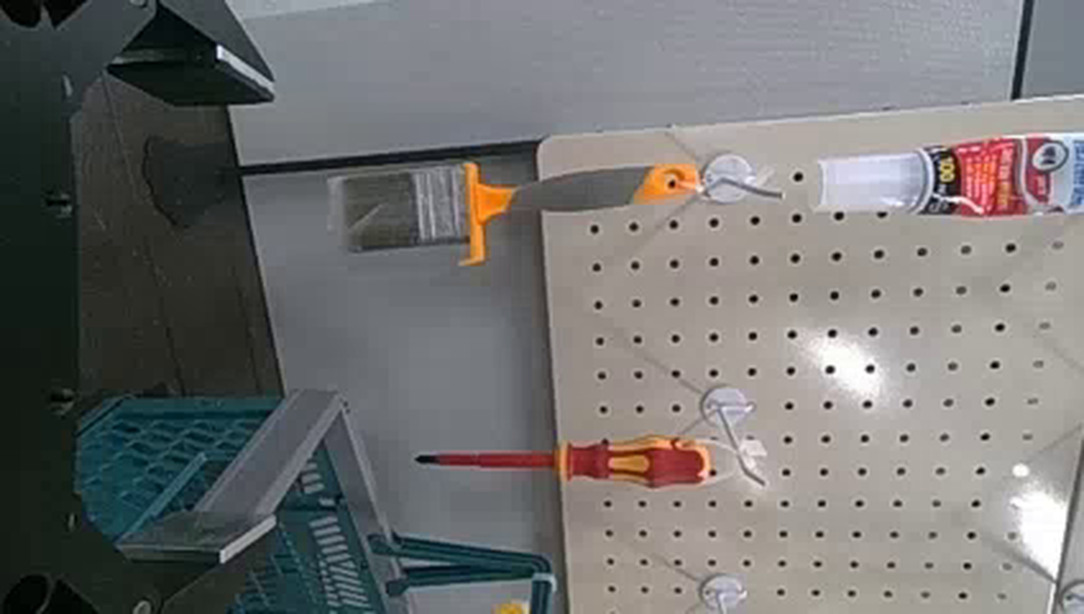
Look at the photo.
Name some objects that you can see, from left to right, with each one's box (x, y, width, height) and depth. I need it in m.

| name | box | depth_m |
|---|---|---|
| teal plastic basket | [77, 397, 306, 217] | 0.304 |
| red yellow screwdriver | [417, 435, 299, 54] | 0.359 |
| white pegboard | [545, 100, 539, 514] | 0.415 |
| white pegboard hook | [698, 154, 87, 51] | 0.381 |
| white pegboard hook | [701, 386, 66, 100] | 0.436 |
| caulk tube | [813, 133, 271, 84] | 0.295 |

